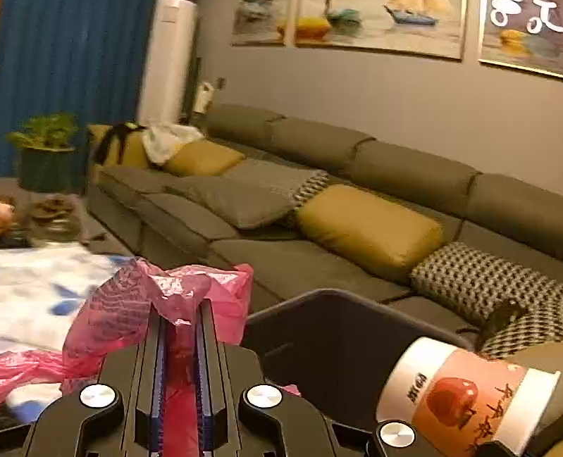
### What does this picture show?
A robot gripper holds a pink plastic bag in a living room with a long grey sofa behind it.

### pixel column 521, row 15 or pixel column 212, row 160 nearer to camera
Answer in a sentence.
For pixel column 521, row 15 versus pixel column 212, row 160, closer to the camera is pixel column 521, row 15.

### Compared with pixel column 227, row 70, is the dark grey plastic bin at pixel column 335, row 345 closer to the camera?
Yep

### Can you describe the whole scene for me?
This is a living room with a long sofa covered in mustard, grey and black-and-white patterned cushions, with paintings on the wall above it. In the foreground, a black gripper pinches a thin pink plastic bag near a dark bin and a paper cup with a red fruit picture. A blue curtain, a green plant and a table with a white and blue covering are on the left.

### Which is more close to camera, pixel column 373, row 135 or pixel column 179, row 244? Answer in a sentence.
Looking at pixel column 373, row 135 and pixel column 179, row 244, what sits nearer the lens is pixel column 179, row 244.

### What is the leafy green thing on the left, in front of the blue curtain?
A potted plant.

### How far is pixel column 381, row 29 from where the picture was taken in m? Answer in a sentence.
From the viewpoint of this photo, pixel column 381, row 29 is 2.22 meters away.

